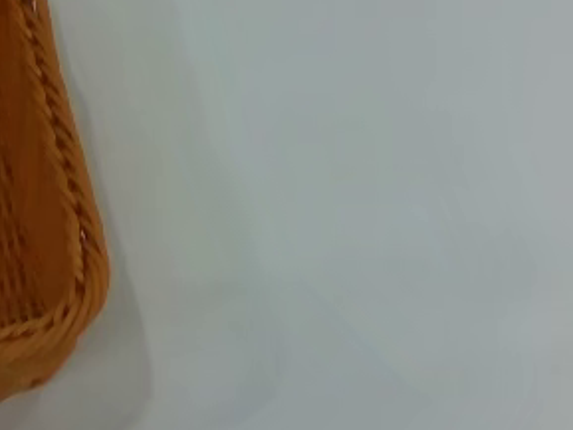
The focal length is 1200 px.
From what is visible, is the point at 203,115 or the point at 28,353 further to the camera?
the point at 203,115

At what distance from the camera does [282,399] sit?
51.4 centimetres

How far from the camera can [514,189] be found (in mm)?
573

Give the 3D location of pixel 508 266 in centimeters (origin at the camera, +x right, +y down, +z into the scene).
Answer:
(9.8, 2.3, 55.0)

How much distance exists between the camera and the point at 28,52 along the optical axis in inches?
20.39

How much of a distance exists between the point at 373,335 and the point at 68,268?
14.7 cm

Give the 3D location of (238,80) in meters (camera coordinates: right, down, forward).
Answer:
(-0.024, -0.068, 0.614)

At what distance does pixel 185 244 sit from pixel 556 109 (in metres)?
0.190

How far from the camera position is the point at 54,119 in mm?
495

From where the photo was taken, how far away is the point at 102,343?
530mm

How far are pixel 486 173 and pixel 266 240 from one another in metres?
0.108

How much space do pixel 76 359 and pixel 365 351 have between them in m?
0.127

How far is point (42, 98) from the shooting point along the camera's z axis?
1.638 ft

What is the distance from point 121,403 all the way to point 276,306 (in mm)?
82

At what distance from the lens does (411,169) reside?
0.581 metres

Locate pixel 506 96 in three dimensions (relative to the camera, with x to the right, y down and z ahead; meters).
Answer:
(0.106, -0.058, 0.604)

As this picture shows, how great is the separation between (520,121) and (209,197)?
15.3 centimetres

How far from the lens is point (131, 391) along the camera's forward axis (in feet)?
1.696

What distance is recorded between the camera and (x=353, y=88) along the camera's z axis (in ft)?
2.000

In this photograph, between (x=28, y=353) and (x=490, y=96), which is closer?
(x=28, y=353)
